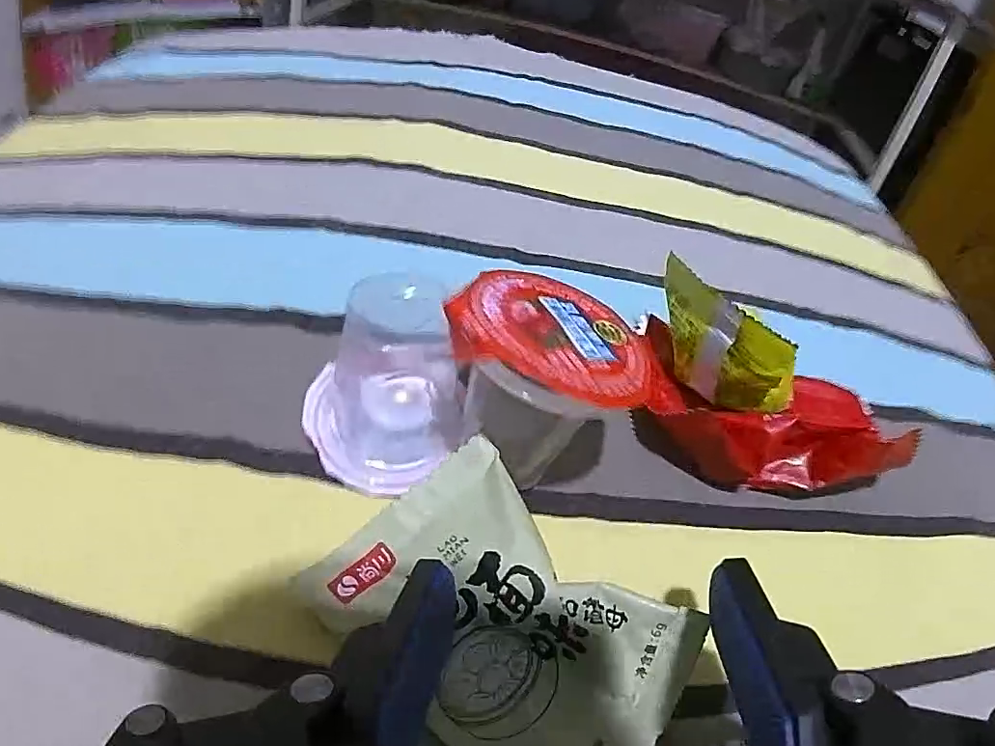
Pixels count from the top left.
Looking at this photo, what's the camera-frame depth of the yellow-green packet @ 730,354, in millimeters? About 161 millimeters
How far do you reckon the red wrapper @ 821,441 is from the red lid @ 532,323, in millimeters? About 93 millimeters
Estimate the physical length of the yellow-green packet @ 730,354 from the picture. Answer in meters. About 0.046 meters
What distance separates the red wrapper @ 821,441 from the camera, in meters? About 0.164 meters
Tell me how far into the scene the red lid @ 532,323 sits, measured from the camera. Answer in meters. About 0.124 meters
